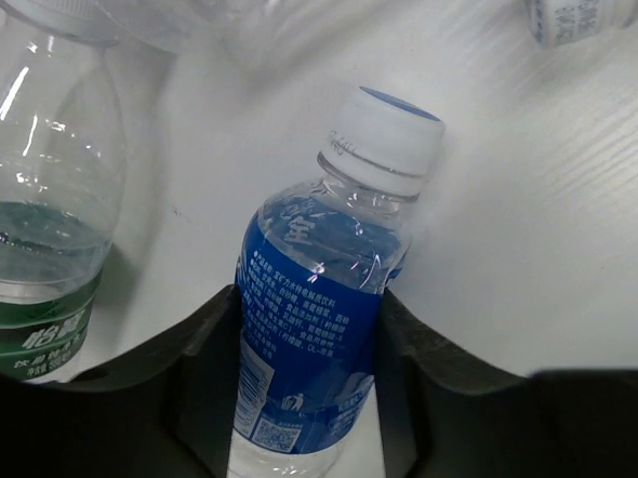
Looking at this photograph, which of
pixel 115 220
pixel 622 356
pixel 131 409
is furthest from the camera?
pixel 115 220

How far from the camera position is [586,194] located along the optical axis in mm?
141

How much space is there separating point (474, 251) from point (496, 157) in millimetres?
36

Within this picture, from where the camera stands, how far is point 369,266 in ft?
0.401

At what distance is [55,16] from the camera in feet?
0.406

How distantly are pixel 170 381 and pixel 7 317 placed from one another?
0.132m

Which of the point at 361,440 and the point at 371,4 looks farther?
the point at 361,440

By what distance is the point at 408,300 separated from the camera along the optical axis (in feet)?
0.578

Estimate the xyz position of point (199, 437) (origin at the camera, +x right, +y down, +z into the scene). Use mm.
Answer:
(-25, 42, 88)

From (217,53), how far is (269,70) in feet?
0.070

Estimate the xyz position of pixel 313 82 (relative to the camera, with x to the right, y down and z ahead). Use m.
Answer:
(-0.002, -0.056, 0.152)

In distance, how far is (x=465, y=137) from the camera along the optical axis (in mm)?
145

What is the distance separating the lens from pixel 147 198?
7.60 inches

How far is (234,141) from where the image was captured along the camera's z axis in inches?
6.71

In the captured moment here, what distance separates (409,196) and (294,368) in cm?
6.6

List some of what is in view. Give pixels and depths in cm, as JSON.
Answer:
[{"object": "green-labelled bottle", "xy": [45, 221], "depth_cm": 16.5}, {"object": "blue label", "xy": [315, 305], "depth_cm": 11.8}]

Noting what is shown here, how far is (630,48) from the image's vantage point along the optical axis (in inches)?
4.84

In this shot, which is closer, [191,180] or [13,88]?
[13,88]
